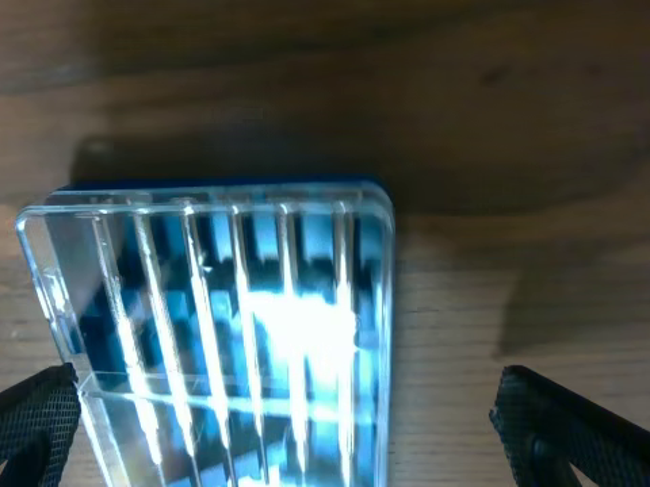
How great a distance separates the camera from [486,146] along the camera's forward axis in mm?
90

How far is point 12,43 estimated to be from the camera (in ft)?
0.26

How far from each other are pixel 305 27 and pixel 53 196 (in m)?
0.06

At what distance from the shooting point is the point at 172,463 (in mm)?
115

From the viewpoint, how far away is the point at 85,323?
3.93 inches

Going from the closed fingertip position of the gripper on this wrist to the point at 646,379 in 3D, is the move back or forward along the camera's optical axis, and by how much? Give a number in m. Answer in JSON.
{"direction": "forward", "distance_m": 0.020}

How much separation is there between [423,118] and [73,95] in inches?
2.74

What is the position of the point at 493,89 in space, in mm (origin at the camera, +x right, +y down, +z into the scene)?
(31, -29, 85)

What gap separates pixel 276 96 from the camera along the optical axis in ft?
0.28

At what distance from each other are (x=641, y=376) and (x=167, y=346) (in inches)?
4.53

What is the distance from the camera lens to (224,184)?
92 millimetres

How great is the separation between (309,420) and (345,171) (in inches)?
2.46

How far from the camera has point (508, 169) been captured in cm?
9.2

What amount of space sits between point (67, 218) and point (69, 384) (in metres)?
0.04

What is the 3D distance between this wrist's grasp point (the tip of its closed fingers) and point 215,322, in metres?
0.02

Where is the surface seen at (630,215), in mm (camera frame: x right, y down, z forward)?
(63, -6, 96)

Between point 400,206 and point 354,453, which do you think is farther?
point 354,453

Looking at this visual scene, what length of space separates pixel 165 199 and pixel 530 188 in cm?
7.5

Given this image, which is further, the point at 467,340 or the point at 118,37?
the point at 467,340

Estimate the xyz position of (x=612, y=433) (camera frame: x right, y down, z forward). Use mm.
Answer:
(42, 28, 68)

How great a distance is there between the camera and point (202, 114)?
0.281ft

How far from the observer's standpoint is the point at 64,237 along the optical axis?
0.09 m

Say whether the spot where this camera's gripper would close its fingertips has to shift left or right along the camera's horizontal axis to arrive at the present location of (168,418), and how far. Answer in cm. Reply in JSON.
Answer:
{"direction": "left", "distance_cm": 3.1}

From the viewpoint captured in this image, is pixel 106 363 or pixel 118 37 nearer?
pixel 118 37

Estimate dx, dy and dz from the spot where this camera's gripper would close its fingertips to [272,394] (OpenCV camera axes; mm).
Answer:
(-3, 2, 12)
